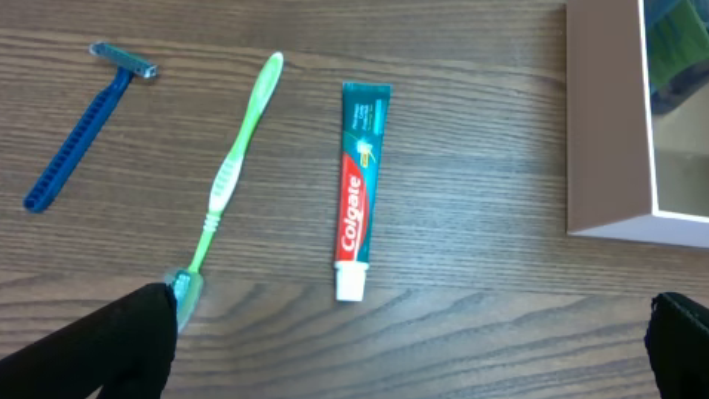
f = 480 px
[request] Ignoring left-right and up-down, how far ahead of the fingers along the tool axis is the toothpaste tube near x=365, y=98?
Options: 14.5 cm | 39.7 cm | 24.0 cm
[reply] 24.0 cm
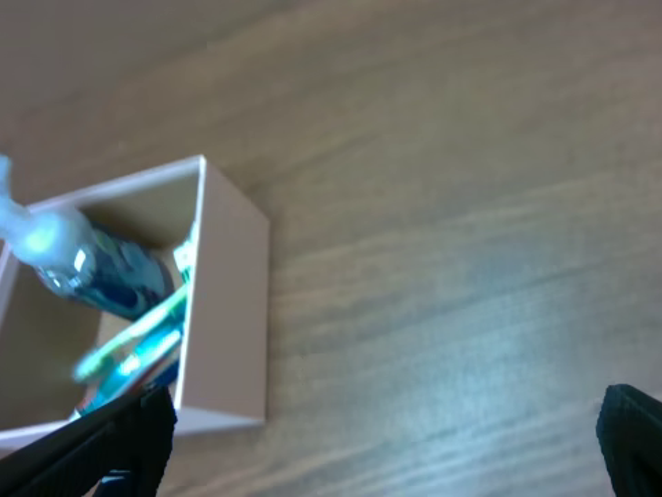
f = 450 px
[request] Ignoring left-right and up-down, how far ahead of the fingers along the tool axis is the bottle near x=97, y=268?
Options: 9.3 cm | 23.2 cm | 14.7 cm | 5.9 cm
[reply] 23.2 cm
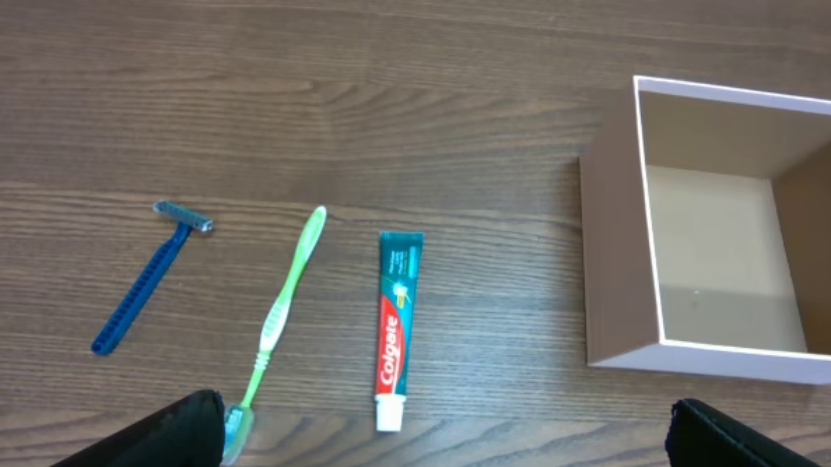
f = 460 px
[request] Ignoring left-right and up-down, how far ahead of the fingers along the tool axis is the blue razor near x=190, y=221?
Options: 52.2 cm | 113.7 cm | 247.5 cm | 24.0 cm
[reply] 24.0 cm
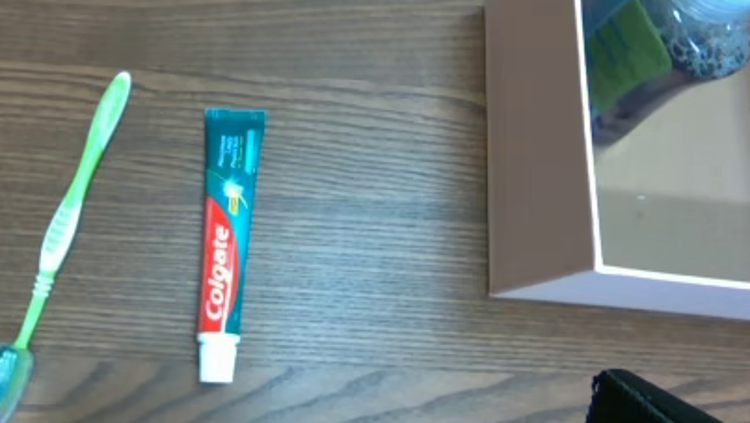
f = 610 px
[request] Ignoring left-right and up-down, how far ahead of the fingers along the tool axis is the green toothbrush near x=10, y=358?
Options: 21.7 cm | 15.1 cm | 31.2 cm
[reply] 15.1 cm
